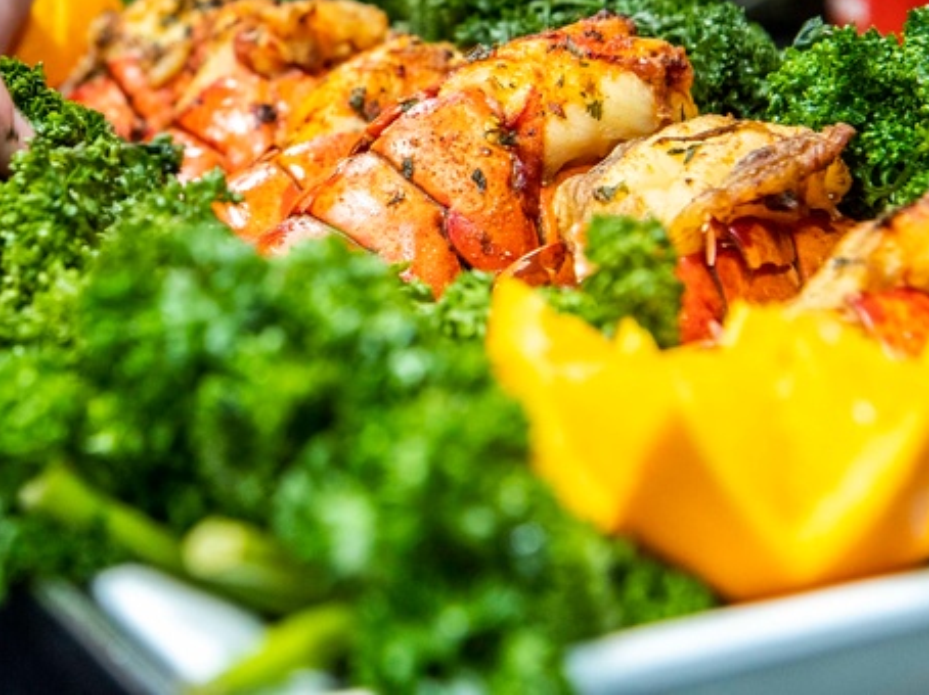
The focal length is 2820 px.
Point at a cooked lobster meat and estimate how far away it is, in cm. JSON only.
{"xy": [469, 150], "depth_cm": 62.7}
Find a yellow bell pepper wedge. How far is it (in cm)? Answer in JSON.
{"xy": [762, 438], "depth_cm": 51.4}
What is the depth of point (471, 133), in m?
0.629
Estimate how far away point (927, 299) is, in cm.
56.4
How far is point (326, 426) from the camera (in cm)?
51.6
